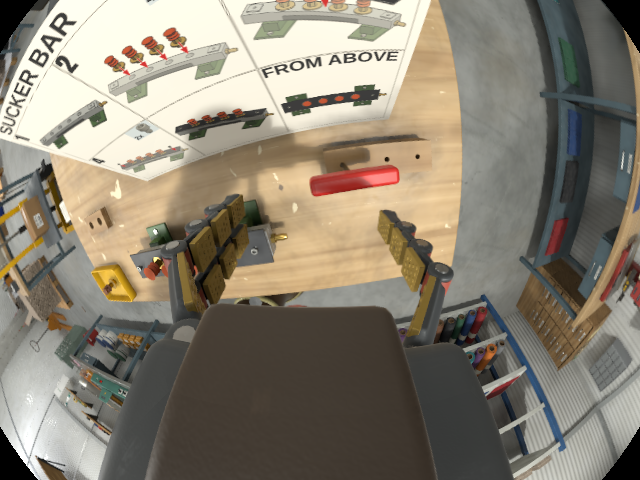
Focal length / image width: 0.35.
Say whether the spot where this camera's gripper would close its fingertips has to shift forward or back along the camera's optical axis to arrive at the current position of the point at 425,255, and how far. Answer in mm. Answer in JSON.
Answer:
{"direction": "back", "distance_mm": 52}

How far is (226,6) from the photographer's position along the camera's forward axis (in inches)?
3.04

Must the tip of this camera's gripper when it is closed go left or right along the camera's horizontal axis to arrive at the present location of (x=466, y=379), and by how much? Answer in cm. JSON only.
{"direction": "right", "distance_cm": 4.1}

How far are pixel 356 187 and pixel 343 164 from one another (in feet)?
0.262

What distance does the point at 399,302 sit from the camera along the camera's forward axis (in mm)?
1645

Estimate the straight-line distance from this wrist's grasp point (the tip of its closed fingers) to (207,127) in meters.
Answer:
0.189

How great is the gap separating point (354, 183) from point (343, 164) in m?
0.080

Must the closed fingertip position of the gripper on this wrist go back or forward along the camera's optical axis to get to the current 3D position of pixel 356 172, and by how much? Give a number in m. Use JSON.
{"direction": "forward", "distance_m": 0.036}

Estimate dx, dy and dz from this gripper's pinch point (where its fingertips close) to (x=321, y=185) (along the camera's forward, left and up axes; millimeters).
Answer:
(37, -8, 39)

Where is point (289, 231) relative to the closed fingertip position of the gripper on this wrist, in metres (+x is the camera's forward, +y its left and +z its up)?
(0.203, 0.045, 0.002)

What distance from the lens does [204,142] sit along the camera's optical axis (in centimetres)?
25.6

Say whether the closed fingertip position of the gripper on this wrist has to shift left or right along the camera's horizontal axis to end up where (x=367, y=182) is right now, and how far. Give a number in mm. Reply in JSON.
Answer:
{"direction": "right", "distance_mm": 52}

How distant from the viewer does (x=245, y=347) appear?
0.026m

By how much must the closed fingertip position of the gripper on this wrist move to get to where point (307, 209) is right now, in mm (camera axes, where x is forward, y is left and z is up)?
(184, 14, 37)

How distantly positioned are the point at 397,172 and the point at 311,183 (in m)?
0.084

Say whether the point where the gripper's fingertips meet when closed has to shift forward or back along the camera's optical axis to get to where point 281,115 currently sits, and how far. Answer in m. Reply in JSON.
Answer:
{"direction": "forward", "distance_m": 0.070}

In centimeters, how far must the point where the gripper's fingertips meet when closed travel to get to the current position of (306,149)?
18.2

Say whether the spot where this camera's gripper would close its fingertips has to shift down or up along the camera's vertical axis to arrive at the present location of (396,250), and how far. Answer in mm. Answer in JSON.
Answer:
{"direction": "down", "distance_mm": 19}

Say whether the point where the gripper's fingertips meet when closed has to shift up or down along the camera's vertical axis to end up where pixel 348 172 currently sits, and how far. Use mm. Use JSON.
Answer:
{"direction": "up", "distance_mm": 53}

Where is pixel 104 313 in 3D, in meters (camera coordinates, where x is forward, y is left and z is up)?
(1.952, 3.006, -1.025)
